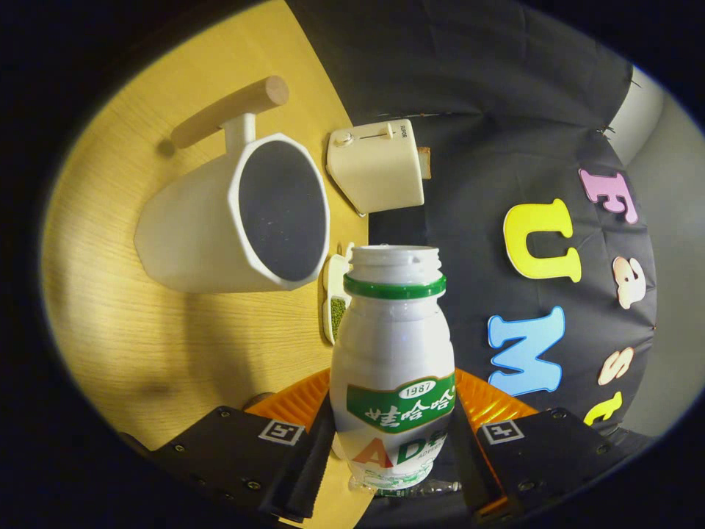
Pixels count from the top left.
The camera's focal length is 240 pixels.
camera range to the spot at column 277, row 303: 0.25 metres
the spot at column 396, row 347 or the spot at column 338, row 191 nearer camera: the spot at column 396, row 347
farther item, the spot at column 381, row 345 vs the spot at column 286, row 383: the spot at column 286, row 383
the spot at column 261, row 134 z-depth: 0.24 metres
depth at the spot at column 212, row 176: 0.08 metres
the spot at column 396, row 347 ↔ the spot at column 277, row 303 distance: 0.19 metres
